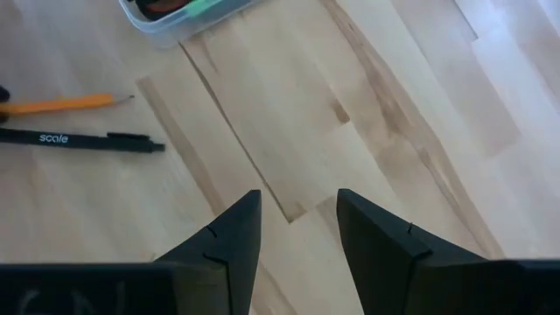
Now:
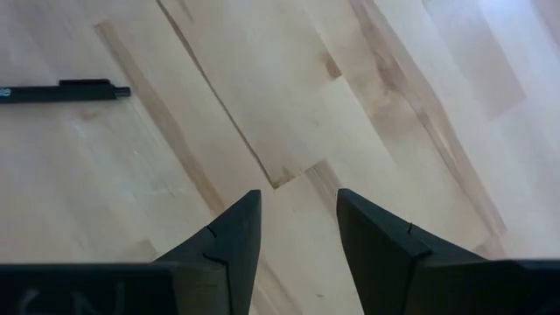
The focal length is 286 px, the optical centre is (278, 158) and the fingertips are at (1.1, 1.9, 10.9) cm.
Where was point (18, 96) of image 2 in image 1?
[73, 143]
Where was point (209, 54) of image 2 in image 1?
[232, 103]
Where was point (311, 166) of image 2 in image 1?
[321, 201]
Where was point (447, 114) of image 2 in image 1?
[447, 153]
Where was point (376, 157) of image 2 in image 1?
[381, 193]
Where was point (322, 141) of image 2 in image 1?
[331, 179]
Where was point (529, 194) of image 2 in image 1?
[528, 229]
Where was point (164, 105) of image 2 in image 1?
[193, 149]
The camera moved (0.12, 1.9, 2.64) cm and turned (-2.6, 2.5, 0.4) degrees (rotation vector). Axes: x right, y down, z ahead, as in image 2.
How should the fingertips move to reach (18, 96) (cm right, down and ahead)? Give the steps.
Match in image 1: (73, 143)
Lens distortion: small
Without the rotation = (73, 143) rotated by (2.6, -2.5, -0.4) degrees = (53, 131)
Parallax in x = 53 − 18 = 35 px
Pixels from centre = 53 − 278 = -225 px
Depth = (focal length × move right − pixels from centre × move ahead) ÷ parallax = (286 × 0.12 − (-225) × 2.64) ÷ 35 = (34.32 − (-594)) ÷ 35 = 628.32 ÷ 35 = 18.0 cm
Right of the camera ≈ -16.6 cm
Down from the camera ≈ -3.9 cm
Offset = (right, down, depth) − fingertips = (-16.6, -3.9, 18.0) − (1.1, 1.9, 10.9) = (-17.7, -5.8, 7.1) cm
Between the fingers? no
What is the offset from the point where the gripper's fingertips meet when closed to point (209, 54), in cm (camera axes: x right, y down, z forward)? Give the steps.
Match in image 1: (232, 103)
Lens distortion: small
Without the rotation = (232, 103) rotated by (2.6, -2.5, -0.4) degrees = (218, 89)
Parallax in y = 89 − 54 = 35 px
Pixels from centre = 89 − 158 = -69 px
Depth = (focal length × move down − pixels from centre × move ahead) ÷ parallax = (286 × 1.9 − (-69) × 2.64) ÷ 35 = (543.4 − (-182.16)) ÷ 35 = 725.56 ÷ 35 = 20.7 cm
Right of the camera = (x − centre x) × depth ÷ focal length = (209 − 278) × 20.7 ÷ 286 = -5.0 cm
Down from the camera = (y − centre y) × depth ÷ focal length = (54 − 158) × 20.7 ÷ 286 = -7.5 cm
Offset = (right, down, depth) − fingertips = (-5.0, -7.5, 20.7) − (1.1, 1.9, 10.9) = (-6.1, -9.4, 9.8) cm
Between the fingers? no
